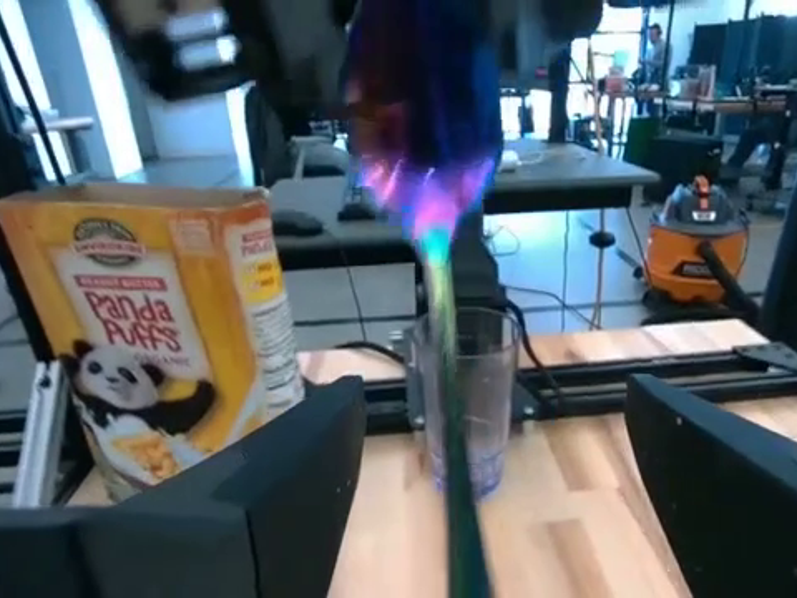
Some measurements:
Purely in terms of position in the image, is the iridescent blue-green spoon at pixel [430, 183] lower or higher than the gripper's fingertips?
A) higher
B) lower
A

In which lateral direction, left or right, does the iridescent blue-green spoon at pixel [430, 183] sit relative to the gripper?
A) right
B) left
B

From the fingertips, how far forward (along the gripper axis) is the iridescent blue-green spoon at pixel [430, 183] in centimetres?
1.8cm

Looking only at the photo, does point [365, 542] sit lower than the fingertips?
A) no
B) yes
B

